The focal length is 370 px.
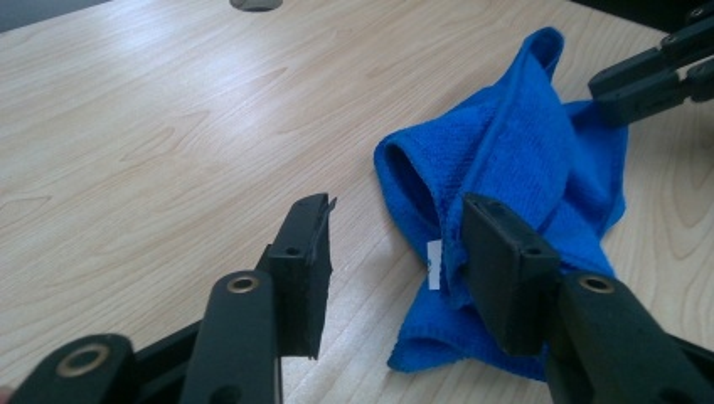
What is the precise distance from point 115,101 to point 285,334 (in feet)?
0.79

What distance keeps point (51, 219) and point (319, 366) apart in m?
0.15

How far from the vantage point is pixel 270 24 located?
1.053ft

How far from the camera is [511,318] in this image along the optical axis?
7.5 centimetres

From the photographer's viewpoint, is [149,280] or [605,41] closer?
[149,280]

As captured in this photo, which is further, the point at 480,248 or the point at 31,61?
the point at 31,61

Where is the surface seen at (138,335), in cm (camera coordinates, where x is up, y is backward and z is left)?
(-5.6, -15.1, 9.1)

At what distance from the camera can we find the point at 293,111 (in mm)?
248

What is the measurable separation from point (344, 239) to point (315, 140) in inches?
3.01

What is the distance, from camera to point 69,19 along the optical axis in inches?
11.85

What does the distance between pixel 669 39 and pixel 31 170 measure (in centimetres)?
37.8

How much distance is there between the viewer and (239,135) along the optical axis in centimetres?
23.0

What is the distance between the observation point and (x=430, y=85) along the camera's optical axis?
0.28 m

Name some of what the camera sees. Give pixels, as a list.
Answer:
- small white tag (436, 268)

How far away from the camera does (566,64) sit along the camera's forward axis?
31.7cm

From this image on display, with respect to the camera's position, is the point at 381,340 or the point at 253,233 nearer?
the point at 381,340

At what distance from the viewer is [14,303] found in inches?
6.12

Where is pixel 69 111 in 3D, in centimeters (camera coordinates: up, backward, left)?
(5.8, -23.2, 18.5)
